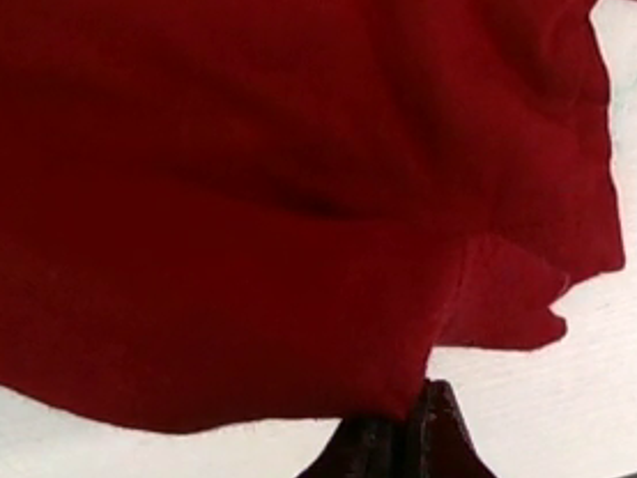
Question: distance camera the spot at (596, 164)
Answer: about 20.9cm

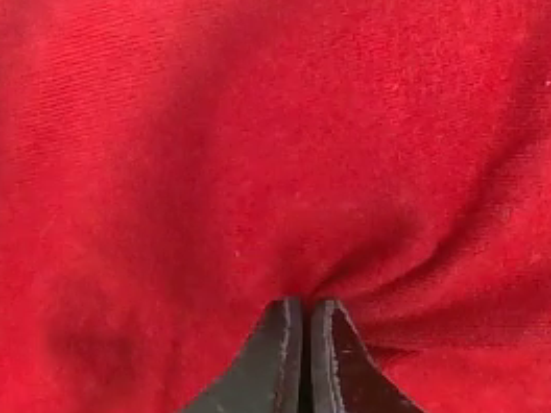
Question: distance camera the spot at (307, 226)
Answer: about 14.0cm

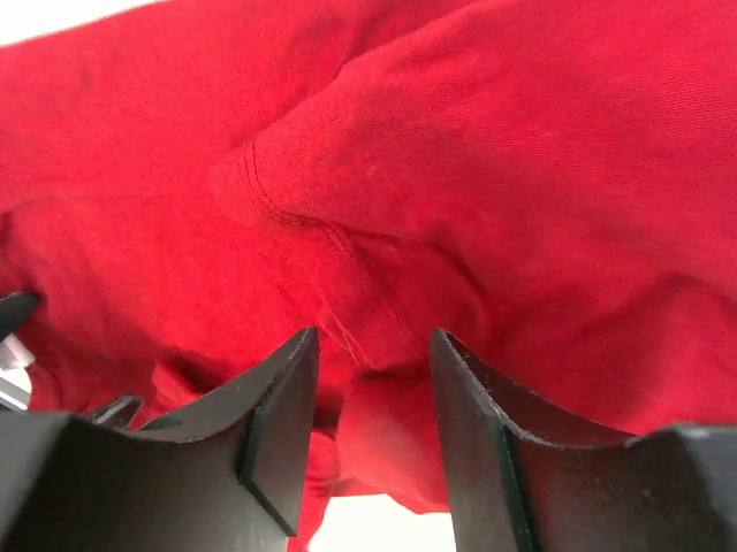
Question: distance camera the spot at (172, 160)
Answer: about 18.9cm

